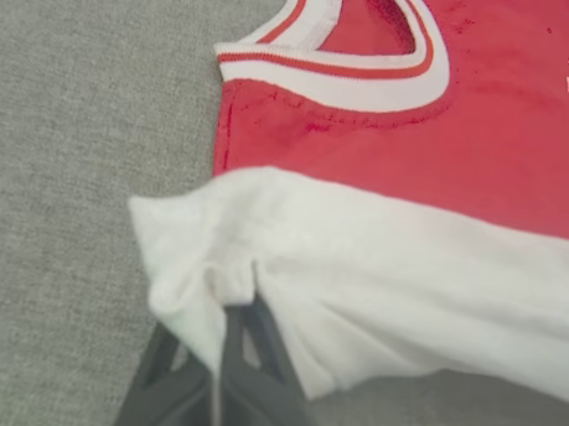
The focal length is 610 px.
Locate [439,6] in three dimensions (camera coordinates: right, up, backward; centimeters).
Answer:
(7.3, 9.8, -29.9)

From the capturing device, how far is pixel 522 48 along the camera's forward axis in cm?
30.0

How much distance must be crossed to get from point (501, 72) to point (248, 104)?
133 millimetres

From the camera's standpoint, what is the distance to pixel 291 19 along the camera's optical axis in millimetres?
256

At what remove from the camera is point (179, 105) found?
19.7 centimetres

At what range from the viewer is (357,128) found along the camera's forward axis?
8.56 inches

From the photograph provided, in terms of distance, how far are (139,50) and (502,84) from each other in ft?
0.508

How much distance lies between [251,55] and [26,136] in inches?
3.36

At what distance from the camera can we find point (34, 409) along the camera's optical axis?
0.121 metres

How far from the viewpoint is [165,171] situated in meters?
0.176

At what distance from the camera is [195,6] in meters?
0.239

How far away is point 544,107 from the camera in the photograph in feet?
0.885

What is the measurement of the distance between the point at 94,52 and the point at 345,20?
114 mm

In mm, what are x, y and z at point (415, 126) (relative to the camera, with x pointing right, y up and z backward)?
(48, 32, -231)

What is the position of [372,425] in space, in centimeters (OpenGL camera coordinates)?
(2.1, -5.0, -14.4)

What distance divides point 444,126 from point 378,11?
7.6 cm

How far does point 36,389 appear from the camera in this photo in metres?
0.124

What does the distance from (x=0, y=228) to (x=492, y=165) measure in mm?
168
